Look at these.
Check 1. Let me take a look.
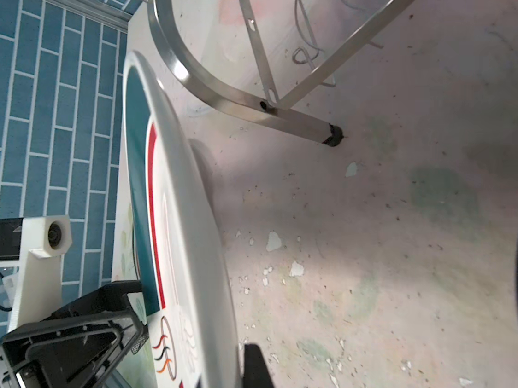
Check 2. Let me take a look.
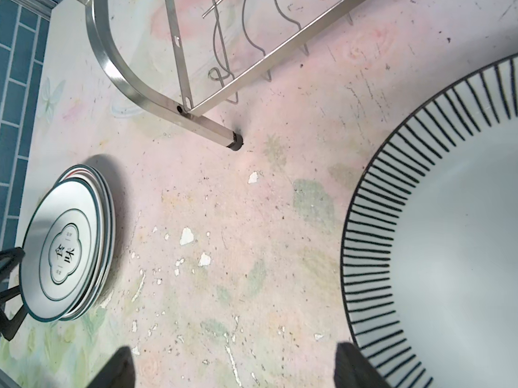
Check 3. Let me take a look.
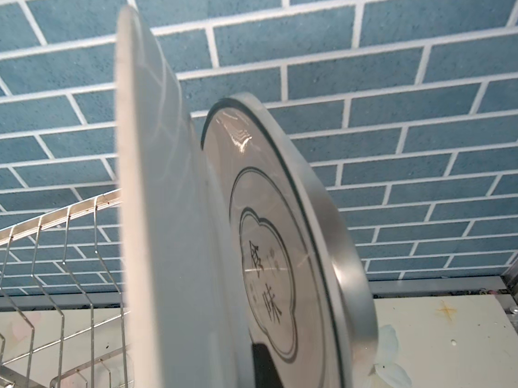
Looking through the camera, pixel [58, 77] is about 279 mm away.
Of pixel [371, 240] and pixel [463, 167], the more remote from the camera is pixel [371, 240].
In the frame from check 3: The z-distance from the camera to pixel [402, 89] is 317 mm.
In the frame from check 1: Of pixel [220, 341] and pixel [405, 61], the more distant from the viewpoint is pixel [405, 61].
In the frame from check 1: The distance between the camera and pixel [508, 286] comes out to 181 mm.
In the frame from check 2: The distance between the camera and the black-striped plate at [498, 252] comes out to 188 mm.
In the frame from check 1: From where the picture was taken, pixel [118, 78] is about 719 mm away.
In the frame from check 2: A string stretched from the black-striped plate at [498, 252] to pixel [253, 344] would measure 188 mm.
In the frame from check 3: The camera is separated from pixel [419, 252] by 520 mm.
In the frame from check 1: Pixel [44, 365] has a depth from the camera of 188 mm.
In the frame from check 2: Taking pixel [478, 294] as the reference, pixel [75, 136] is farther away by 314 mm.
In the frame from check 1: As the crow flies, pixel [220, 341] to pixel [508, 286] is 178 mm.
